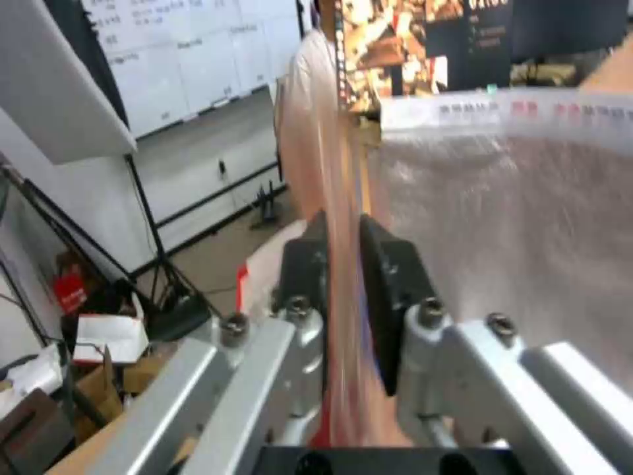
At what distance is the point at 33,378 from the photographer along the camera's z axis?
0.876 m

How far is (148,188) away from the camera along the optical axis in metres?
2.602

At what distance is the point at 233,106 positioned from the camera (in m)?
2.912

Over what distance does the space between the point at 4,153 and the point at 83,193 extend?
0.445 m

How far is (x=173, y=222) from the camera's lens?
2793 mm

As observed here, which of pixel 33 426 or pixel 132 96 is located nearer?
pixel 33 426

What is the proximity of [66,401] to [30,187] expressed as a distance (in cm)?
170.5

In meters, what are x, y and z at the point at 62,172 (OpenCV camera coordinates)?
(-1.784, -0.342, 2.221)

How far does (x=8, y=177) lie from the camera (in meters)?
1.881

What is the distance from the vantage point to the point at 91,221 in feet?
7.888

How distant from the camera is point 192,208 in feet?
9.196

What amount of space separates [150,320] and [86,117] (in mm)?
1064

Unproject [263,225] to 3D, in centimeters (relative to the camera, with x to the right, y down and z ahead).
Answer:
(-49.4, -8.3, 300.2)

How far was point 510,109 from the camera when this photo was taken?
11.91 inches

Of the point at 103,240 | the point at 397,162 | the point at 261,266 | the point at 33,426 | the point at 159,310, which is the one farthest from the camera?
the point at 103,240

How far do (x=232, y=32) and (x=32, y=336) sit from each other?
6.939 ft

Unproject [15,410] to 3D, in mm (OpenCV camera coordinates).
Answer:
(-717, 310, 753)

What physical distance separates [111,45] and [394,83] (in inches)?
77.18

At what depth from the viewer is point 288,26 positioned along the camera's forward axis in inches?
117.82

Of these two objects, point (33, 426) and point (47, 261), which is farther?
point (47, 261)

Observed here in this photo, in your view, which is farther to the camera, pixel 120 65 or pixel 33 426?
pixel 120 65

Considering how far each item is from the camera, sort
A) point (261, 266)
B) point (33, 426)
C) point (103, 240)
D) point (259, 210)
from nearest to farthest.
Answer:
point (261, 266), point (33, 426), point (103, 240), point (259, 210)

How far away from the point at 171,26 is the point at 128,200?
1053 mm
